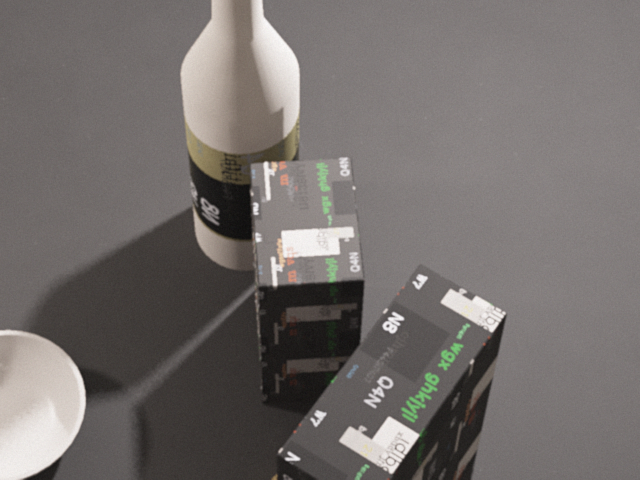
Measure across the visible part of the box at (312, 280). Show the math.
Real size ~ 6.6 cm
Opposite edges: (255, 284), (363, 277)
Size in the image = sqrt((363 - 255)**2 + (284 - 277)**2) = 108 px
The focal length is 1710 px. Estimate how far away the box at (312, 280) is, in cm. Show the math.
Distance = focal length * real size / size in the image = 1710 * 6.6 / 108 = 104.5 cm
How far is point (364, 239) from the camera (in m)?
1.257
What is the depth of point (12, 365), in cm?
118.6
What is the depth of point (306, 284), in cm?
104.8
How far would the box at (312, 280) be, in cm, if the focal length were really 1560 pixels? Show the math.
Distance = focal length * real size / size in the image = 1560 * 6.6 / 108 = 95.3 cm
